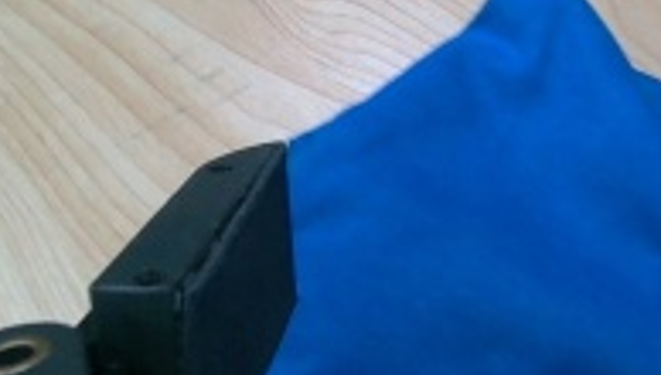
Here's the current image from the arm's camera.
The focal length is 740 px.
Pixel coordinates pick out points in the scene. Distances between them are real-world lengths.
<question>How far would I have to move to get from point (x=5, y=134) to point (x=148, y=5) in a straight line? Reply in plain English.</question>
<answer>The distance is about 2 inches.</answer>
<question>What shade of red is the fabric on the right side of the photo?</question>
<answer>It's blue, not red.</answer>
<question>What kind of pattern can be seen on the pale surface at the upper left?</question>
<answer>It has a wood grain pattern of fine, curving lines.</answer>
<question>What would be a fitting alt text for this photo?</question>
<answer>A black gripper part beside a blue cloth on a light wood-grain surface.</answer>
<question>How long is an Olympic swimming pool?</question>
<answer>An Olympic swimming pool is 50 metres long.</answer>
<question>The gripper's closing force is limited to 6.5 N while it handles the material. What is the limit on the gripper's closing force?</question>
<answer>6.5 N</answer>
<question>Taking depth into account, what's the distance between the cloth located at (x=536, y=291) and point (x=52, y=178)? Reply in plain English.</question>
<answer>Roughly 5 inches.</answer>
